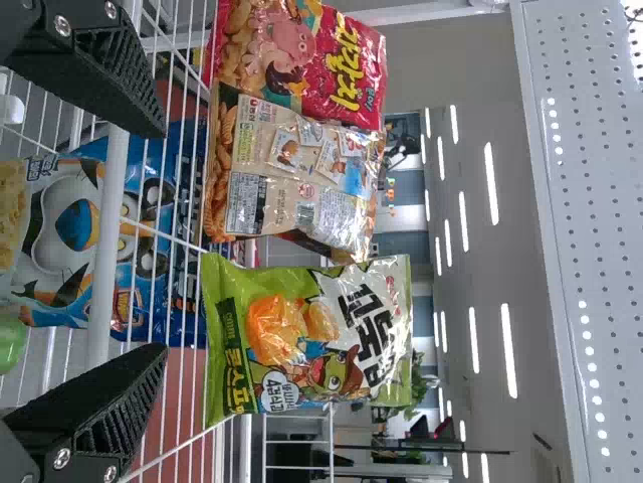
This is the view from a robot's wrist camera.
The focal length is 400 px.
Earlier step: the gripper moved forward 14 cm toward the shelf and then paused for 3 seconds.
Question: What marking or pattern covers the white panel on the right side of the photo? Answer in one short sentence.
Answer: It is covered in rows of small round holes.

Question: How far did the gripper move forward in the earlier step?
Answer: 14 cm

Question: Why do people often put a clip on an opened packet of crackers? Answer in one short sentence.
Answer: A clip keeps air and moisture out so the crackers stay crisp longer.

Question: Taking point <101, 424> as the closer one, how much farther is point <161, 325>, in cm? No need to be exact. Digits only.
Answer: 33

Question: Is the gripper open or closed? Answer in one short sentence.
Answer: The gripper is open, with a wide gap between its two black fingers.

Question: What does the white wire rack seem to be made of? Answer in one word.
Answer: Metal

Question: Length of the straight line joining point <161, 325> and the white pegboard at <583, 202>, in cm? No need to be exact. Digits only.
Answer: 48

